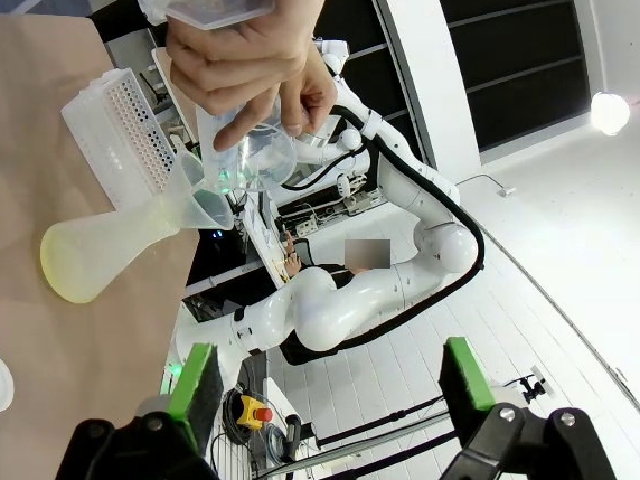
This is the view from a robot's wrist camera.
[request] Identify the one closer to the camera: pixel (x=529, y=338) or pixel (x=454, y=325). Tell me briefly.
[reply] The closer one is pixel (x=529, y=338).
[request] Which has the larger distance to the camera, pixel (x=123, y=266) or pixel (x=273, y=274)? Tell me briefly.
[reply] Pixel (x=273, y=274) is further away.
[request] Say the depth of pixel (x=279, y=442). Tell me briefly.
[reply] I'd estimate 1.06 m.
